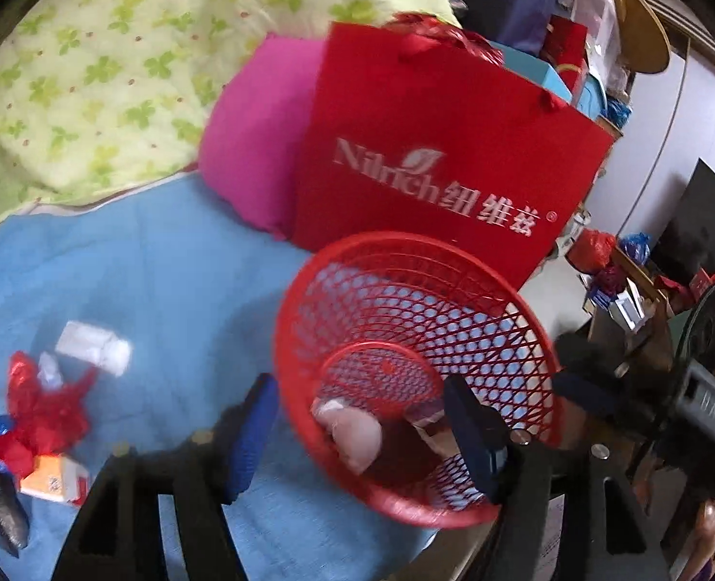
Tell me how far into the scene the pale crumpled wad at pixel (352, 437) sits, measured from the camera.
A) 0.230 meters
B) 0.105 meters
A
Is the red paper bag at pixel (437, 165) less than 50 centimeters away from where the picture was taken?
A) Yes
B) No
A
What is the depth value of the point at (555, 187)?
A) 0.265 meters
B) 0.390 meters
A
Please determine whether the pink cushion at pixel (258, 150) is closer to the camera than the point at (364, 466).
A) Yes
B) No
B
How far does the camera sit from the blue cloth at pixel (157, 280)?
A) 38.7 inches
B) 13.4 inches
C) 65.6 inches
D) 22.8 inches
B
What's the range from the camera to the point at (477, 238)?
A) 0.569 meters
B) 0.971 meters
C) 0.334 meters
C
